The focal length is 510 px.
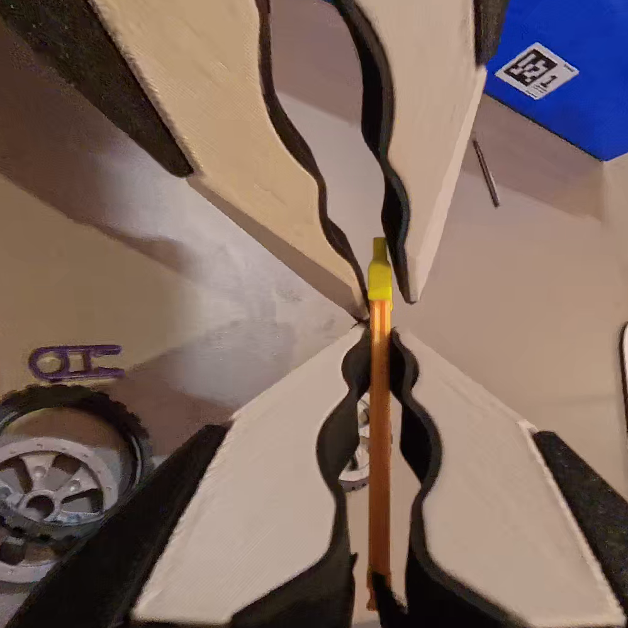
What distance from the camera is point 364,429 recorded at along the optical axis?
0.679ft

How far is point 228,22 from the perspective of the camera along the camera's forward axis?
0.10 meters

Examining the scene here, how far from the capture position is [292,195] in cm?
11.8

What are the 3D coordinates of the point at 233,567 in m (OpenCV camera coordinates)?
(-0.011, 0.035, 0.067)

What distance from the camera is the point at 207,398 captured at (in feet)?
0.61

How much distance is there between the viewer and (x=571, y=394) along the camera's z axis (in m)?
0.30

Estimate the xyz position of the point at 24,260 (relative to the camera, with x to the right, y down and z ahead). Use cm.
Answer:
(-8.5, -1.3, 17.2)

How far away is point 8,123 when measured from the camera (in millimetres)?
182

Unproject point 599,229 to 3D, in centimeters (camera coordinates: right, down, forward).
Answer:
(21.6, -6.1, 36.5)

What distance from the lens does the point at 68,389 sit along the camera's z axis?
6.31 inches

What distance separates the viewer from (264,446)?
9.0cm

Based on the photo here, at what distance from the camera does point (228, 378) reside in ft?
0.63
